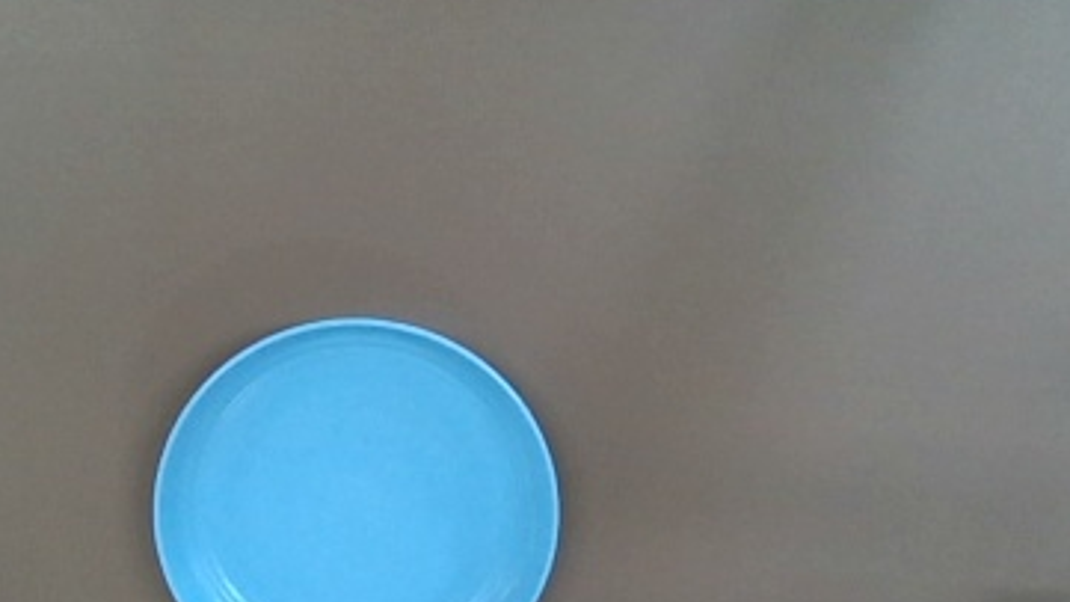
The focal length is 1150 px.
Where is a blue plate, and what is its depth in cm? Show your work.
Location: (357, 487)
Edges: (155, 513), (558, 513)
Span in the image = 558 - 155 = 403 px
Real span ≈ 20.1 cm
Distance = focal length · real span / span in the image = 1150 · 20.1 / 403 = 57.4 cm
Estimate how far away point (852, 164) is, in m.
0.545
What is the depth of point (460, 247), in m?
0.556
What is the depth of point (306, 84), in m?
0.540
